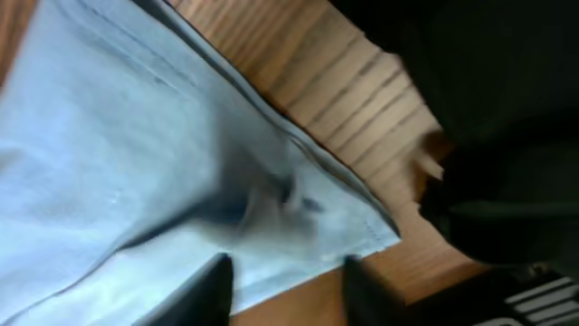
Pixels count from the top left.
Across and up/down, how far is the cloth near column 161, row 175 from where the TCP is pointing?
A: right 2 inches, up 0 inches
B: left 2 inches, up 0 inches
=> B
